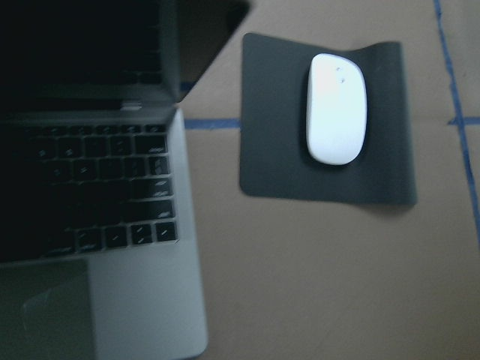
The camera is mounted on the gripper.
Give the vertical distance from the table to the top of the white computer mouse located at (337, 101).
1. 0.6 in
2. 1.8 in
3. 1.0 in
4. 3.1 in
3
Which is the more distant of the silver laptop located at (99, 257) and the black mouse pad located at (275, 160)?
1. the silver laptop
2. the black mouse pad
2
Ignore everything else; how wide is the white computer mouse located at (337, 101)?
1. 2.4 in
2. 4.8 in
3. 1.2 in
1
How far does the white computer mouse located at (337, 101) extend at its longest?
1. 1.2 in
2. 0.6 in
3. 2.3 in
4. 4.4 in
4
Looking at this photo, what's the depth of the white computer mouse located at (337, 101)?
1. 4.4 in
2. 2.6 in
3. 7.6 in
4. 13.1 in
4
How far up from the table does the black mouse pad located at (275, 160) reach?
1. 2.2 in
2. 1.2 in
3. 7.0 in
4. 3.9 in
2
